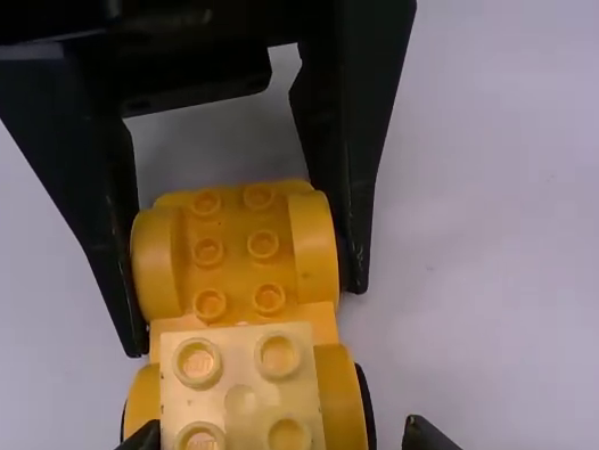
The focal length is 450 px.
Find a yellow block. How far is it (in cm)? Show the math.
Pixel: (244, 444)
Opposite edges: (162, 437), (323, 434)
Apparent size = sqrt((323 - 162)^2 + (437 - 434)^2) = 161 px
Physical size: about 3.2 cm
Distance = focal length * physical size / apparent size = 450 * 3.2 / 161 = 8.9 cm
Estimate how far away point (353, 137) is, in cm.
11.3
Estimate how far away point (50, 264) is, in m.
0.153
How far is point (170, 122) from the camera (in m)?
0.176
